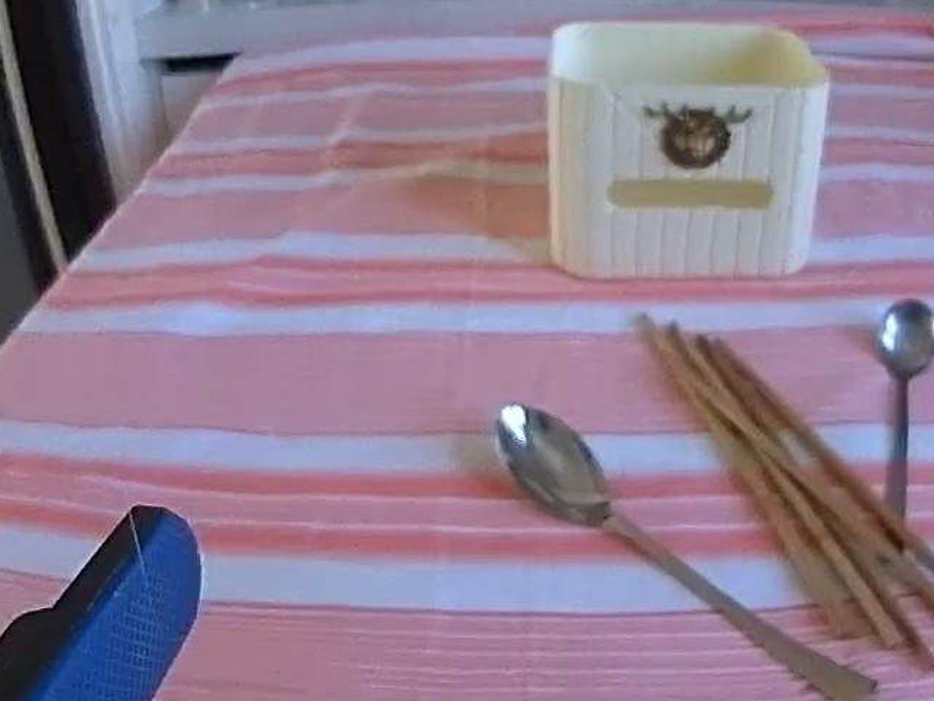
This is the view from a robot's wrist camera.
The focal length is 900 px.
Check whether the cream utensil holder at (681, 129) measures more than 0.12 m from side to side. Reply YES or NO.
YES
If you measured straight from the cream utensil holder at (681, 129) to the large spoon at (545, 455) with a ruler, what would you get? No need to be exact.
0.20 m
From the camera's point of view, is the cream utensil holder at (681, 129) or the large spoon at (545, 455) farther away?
the cream utensil holder
